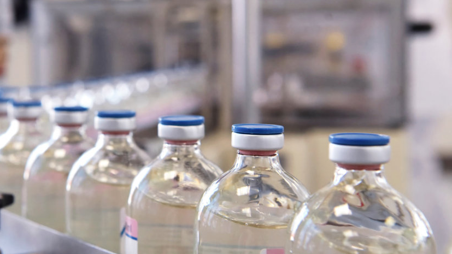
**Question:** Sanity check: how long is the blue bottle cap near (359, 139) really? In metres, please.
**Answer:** In real life, the blue bottle cap near (359, 139) is about 0.021 m long.

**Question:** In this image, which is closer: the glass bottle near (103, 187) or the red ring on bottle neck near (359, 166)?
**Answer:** From the camera's viewpoint, the closer of the glass bottle near (103, 187) and the red ring on bottle neck near (359, 166) is the red ring on bottle neck.

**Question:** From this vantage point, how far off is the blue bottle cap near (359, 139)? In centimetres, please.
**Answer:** The blue bottle cap near (359, 139) sits 33.2 cm from the camera.

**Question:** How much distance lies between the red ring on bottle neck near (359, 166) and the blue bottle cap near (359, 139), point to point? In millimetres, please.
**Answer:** Measured in 3D, the distance from the red ring on bottle neck near (359, 166) to the blue bottle cap near (359, 139) is 11 mm.

